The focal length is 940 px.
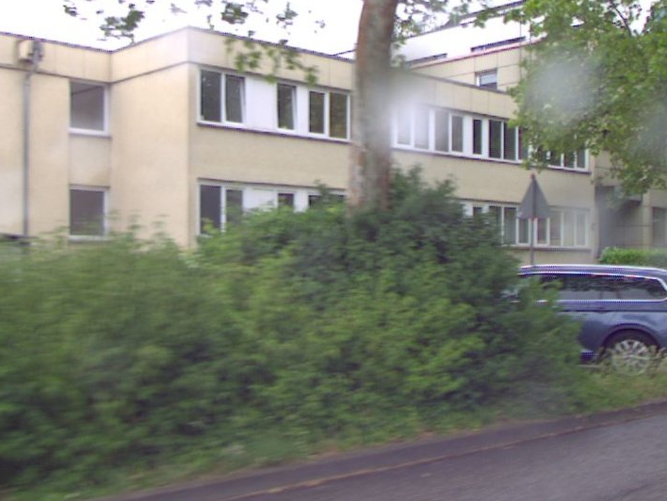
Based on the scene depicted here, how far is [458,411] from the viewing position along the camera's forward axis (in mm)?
8333

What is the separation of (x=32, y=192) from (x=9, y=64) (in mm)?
3191

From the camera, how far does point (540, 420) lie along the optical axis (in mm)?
8622

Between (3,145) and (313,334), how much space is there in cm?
1768

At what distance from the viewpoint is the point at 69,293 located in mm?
6611

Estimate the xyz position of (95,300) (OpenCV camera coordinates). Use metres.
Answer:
(-1.61, 0.32, 6.22)

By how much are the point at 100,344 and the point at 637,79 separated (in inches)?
697

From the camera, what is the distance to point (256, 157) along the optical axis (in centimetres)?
2446

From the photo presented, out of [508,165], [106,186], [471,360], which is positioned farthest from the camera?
[508,165]

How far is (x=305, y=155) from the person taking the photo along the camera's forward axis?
84.3 ft

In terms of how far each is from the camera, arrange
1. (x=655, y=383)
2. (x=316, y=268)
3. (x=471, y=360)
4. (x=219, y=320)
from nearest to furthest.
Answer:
(x=219, y=320)
(x=471, y=360)
(x=316, y=268)
(x=655, y=383)

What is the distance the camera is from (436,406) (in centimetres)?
834

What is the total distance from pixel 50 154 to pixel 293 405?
18.6 metres

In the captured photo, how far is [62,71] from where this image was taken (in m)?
24.4

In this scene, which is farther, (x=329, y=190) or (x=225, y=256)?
(x=329, y=190)

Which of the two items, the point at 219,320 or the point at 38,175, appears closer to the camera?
the point at 219,320

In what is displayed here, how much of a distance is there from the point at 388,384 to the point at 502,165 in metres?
24.7

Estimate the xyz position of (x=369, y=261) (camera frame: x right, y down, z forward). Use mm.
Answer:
(342, 111, 9320)

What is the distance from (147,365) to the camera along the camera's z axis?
20.9 feet

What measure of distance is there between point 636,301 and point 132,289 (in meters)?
7.93

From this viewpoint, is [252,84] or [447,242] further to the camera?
[252,84]

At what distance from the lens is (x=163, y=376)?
7.30 m

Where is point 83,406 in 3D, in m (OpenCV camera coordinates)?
(-1.70, 1.01, 6.20)
